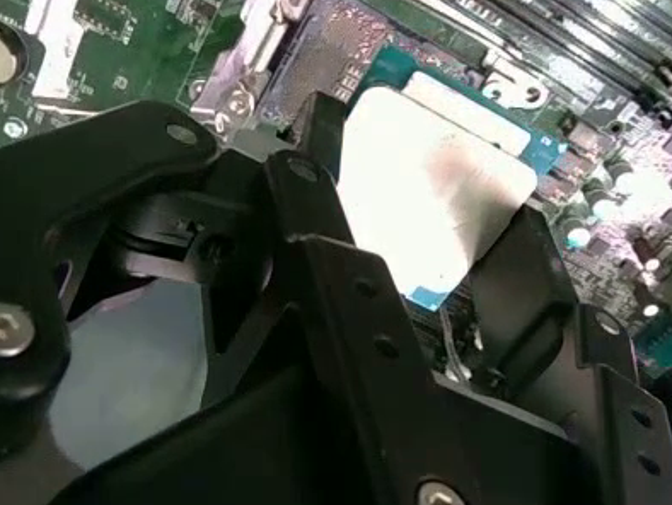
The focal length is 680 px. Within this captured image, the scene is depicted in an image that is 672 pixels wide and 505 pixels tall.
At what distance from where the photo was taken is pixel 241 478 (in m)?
0.067

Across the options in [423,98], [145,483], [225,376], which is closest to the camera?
[145,483]

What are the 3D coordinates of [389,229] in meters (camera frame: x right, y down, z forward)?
(0.013, -0.005, 0.157)

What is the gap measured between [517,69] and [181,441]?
0.181 metres

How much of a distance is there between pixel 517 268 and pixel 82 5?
0.529ft

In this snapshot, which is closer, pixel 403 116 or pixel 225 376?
pixel 225 376

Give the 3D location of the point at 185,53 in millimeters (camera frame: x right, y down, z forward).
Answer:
(-49, -65, 221)

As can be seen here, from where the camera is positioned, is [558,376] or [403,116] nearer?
[558,376]

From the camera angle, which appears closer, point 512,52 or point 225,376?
point 225,376

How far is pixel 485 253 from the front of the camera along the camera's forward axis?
161 mm

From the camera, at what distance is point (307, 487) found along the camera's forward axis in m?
0.070

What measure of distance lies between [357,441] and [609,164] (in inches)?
7.69

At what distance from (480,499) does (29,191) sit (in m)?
0.062

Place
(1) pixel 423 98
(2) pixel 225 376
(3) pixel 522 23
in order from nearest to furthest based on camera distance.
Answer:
(2) pixel 225 376, (1) pixel 423 98, (3) pixel 522 23

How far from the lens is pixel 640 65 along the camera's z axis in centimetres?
20.8

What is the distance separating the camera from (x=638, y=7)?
7.82 inches

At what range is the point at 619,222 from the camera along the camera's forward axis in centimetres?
24.5

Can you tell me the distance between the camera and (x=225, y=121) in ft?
0.747

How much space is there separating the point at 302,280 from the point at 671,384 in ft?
0.231

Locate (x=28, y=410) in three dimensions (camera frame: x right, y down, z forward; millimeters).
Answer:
(-28, 15, 64)

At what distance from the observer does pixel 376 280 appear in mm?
91

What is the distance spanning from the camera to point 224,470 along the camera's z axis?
6.7cm

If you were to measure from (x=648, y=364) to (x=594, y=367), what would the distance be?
0.638 feet
